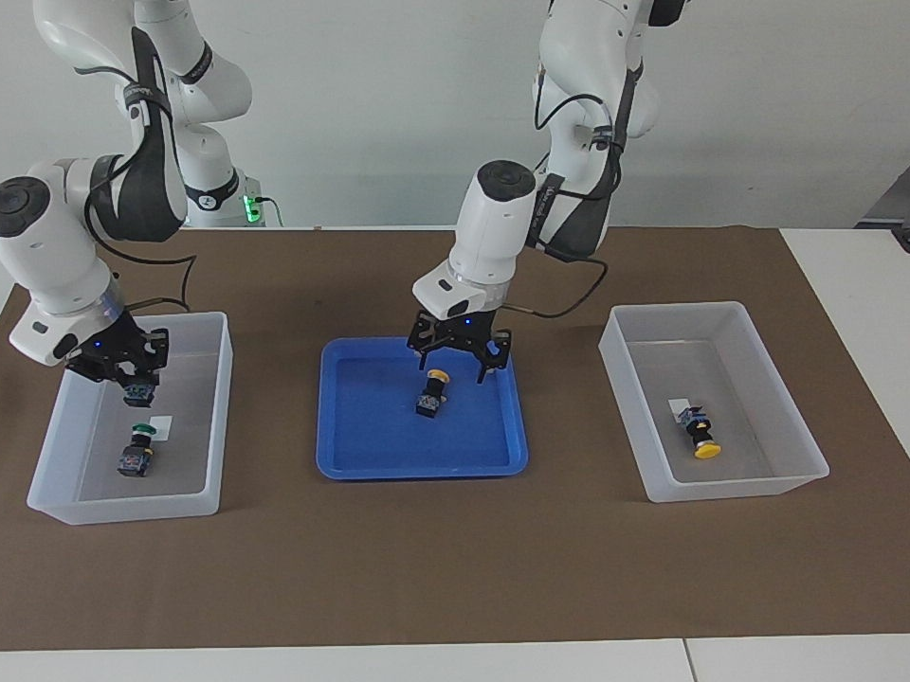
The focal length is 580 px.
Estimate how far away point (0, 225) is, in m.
0.567
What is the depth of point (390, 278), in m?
1.167
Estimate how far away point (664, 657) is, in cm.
77.7
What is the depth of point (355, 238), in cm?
123.2
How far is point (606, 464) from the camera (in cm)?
93.9
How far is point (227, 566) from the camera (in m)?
0.831
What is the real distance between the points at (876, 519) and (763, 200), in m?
1.500
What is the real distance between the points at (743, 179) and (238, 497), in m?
1.976
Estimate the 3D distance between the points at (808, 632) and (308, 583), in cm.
69.7
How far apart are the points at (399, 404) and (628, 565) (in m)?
0.423
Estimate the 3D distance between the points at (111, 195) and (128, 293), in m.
0.532
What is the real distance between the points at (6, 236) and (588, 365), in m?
0.884
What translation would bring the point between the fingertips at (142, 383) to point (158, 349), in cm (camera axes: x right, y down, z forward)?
5.3, -5.1, -7.0
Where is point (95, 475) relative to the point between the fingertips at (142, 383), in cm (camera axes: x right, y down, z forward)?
-9.0, 14.7, 3.8
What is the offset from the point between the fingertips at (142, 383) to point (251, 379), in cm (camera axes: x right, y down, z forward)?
12.6, 0.4, 14.7
